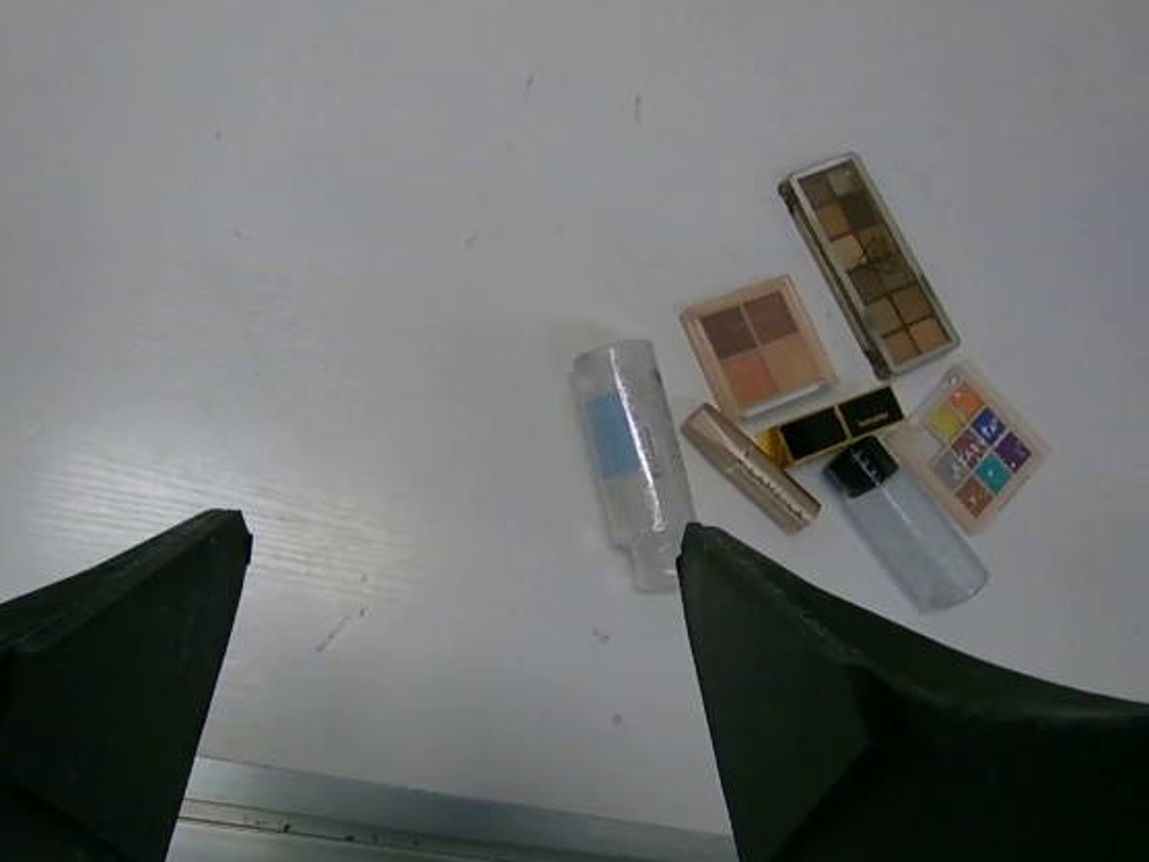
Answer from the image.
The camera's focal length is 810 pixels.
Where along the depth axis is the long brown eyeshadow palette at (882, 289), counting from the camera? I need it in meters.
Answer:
0.456 m
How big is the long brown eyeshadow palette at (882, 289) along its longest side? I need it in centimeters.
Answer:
12.7 cm
